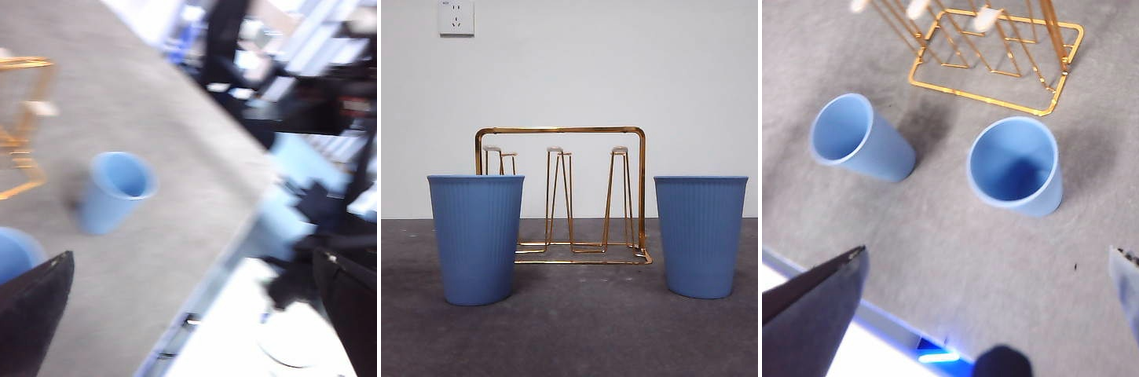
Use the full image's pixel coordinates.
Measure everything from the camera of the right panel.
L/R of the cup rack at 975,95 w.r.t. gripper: left
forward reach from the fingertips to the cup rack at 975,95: 0.37 m
